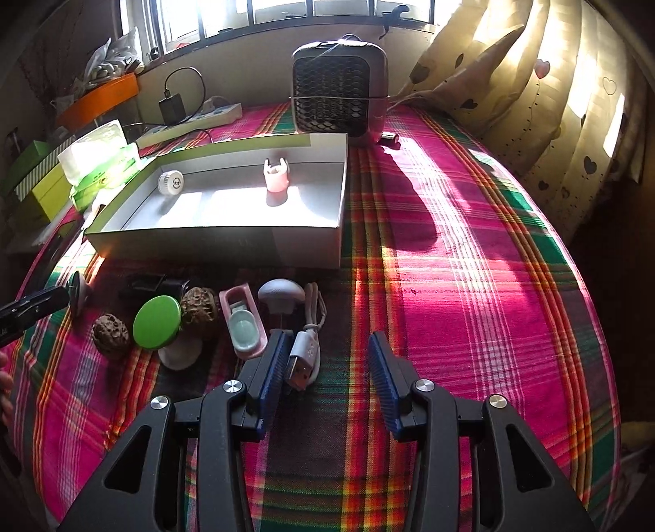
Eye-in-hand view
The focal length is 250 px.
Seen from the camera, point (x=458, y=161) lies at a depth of 26.3 cm.
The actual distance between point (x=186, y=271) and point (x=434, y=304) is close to 17.2 cm.
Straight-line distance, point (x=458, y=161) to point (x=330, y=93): 17.6 cm.
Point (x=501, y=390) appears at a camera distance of 10.4 cm.
